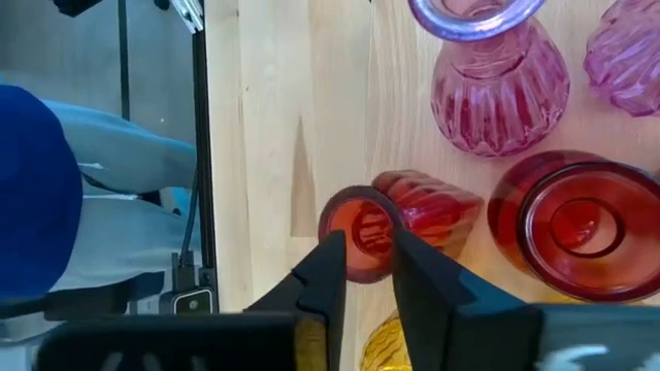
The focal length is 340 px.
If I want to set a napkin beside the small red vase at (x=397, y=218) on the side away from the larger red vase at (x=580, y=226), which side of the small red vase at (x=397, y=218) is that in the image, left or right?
left
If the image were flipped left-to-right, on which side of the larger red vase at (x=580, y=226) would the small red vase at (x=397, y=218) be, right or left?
right
